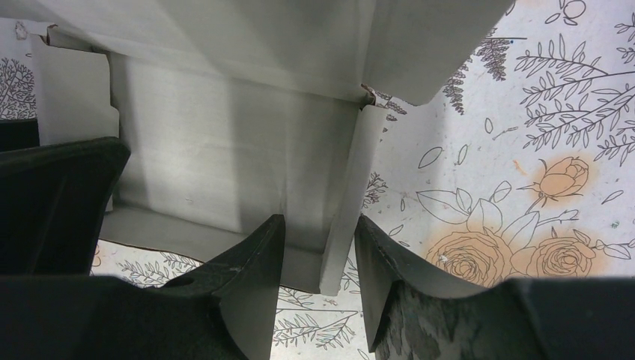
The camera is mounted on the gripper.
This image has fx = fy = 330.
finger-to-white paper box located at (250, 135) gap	0.050 meters
